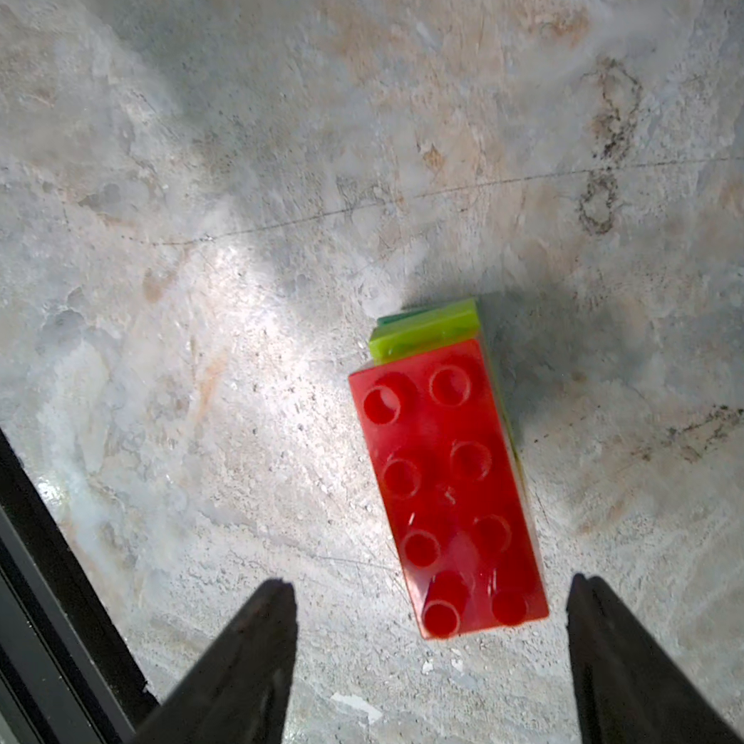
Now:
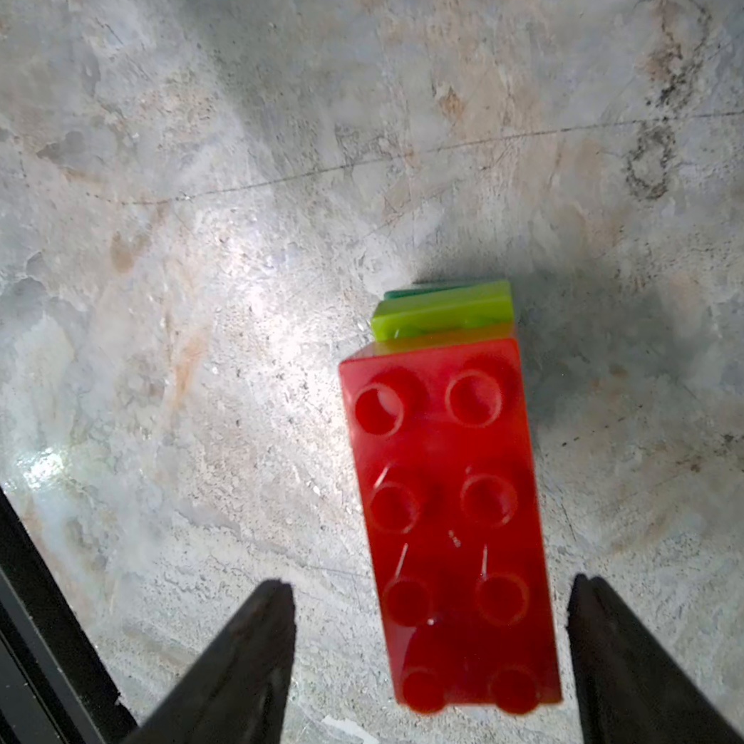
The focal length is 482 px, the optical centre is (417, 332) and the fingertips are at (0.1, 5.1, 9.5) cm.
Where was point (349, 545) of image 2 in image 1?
[353, 536]
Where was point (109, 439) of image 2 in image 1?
[139, 449]
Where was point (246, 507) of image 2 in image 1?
[262, 506]
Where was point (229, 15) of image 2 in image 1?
[246, 87]
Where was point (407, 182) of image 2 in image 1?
[398, 223]
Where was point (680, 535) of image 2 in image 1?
[636, 516]
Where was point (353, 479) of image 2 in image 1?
[356, 477]
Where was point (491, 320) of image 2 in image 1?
[463, 329]
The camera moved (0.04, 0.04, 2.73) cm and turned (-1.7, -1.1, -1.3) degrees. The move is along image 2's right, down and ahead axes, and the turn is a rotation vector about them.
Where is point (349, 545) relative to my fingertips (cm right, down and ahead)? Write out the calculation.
In image 1: (353, 536)
Lens distortion: small
Corrected for the turn = (353, 536) rotated by (1.7, 1.1, 1.3) degrees = (359, 518)
Parallax in y = 518 - 545 = -27 px
Pixels from centre = 518 - 332 = 186 px
Depth = (focal length · move down - pixels from centre · move ahead) / parallax = (482 · 0.04 - 186 · 2.73) / (-27) = (19.28 - 507.78) / (-27) = -488.5 / (-27) = 18.1 cm
Right of the camera ≈ -2.6 cm
Down from the camera ≈ 7.5 cm
Offset = (right, down, depth) - fingertips = (-2.6, 7.5, 18.1) - (0.1, 5.1, 9.5) = (-2.7, 2.4, 8.6) cm
Between the fingers? no
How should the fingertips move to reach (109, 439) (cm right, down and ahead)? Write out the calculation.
In image 1: (139, 449)
Lens distortion: small
Corrected for the turn = (139, 449) rotated by (1.7, 1.1, 1.3) degrees = (151, 427)
Parallax in x = 151 - 109 = 42 px
Pixels from centre = 151 - 417 = -266 px
Depth = (focal length · move right - pixels from centre · move ahead) / parallax = (482 · 0.04 - (-266) · 2.73) / 42 = (19.28 - (-726.18)) / 42 = 745.46 / 42 = 17.7 cm
Right of the camera ≈ -11.4 cm
Down from the camera ≈ 3.7 cm
Offset = (right, down, depth) - fingertips = (-11.4, 3.7, 17.7) - (0.1, 5.1, 9.5) = (-11.5, -1.4, 8.2) cm
Between the fingers? no
